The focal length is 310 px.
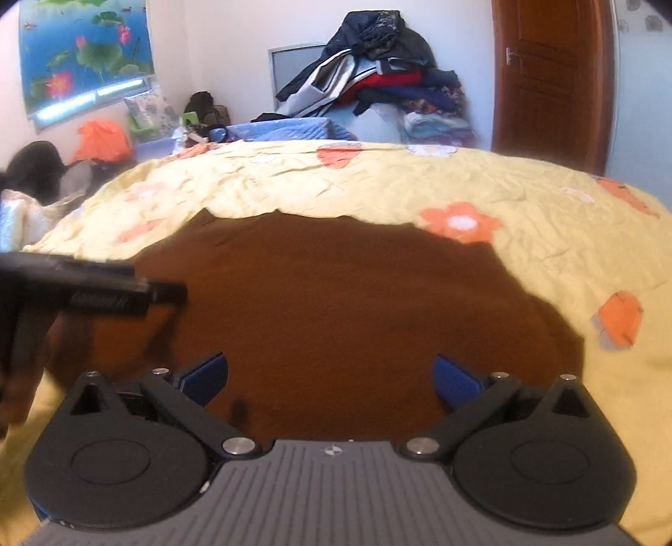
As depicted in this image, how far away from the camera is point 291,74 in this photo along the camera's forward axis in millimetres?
2041

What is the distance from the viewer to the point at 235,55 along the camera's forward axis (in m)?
2.043

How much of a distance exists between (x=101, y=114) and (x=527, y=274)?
2596mm

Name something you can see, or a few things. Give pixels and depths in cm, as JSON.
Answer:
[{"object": "brown door", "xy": [550, 80], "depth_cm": 143.0}, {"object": "yellow bedspread", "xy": [378, 185], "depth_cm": 40.5}]

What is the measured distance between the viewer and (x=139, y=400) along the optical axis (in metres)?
0.074

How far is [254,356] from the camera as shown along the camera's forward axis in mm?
190

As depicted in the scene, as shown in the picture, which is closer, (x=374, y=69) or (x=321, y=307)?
(x=321, y=307)

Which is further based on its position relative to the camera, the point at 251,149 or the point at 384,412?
the point at 251,149

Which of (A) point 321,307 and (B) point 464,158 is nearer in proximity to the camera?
(A) point 321,307

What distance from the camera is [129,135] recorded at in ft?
5.855

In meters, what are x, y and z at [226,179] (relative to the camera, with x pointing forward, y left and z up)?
(0.482, 0.179, 0.171)

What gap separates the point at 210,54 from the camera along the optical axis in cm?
206.4

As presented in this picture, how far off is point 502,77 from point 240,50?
6.748 feet

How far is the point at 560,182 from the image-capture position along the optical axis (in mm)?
397

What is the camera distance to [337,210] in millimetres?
357

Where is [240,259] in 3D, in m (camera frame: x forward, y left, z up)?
(0.278, 0.085, 0.021)

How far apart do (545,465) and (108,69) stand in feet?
8.991

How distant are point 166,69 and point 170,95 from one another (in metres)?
0.266
